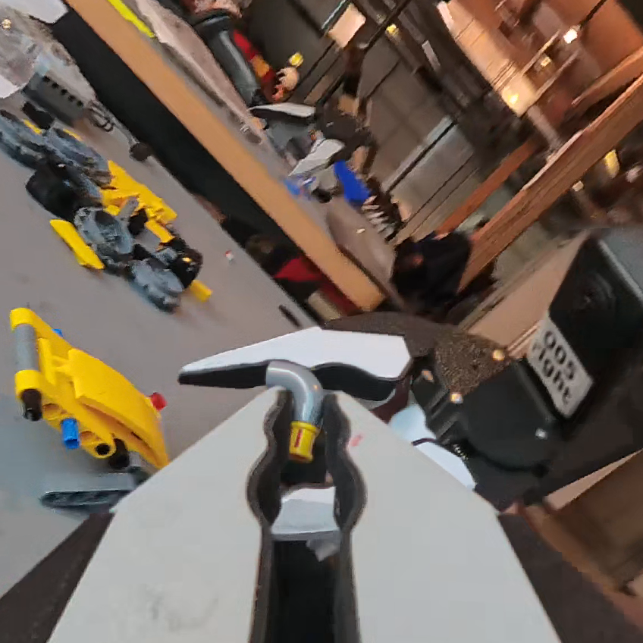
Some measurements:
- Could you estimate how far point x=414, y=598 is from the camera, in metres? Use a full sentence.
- Measured from the camera, point x=414, y=598 is 0.075 m away.
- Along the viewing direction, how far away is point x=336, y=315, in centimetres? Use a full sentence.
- In this image, the depth of point x=336, y=315 is roughly 81.1 cm.
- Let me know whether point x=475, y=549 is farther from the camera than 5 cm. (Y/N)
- Y
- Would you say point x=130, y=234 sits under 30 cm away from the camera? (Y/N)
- N
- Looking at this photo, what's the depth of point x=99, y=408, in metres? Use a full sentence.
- Point x=99, y=408 appears at a camera distance of 0.196 m.
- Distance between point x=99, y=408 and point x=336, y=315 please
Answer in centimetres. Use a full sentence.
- In the real scene, point x=99, y=408 and point x=336, y=315 are separated by 62.3 cm, point to point.
